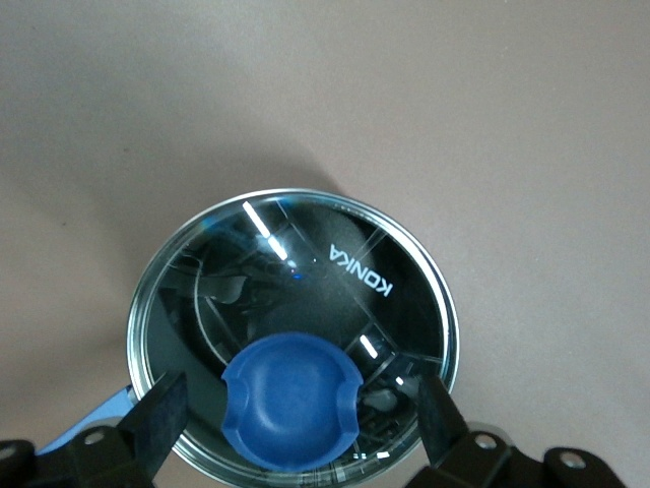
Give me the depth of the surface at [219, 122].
0.261m.
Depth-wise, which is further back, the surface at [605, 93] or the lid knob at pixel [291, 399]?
The surface at [605, 93].
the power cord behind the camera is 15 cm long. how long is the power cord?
it's 15 cm long.
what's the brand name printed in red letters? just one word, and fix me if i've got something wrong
white
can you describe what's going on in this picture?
a round, shiny lid with a clear rim sits on a plain greyish-beige surface, with some writing and a knob on top. two black gripper fingers reach in from the bottom on either side of it.
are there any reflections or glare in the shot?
yeah, there are bright streaks of light reflecting off the glossy round surface.
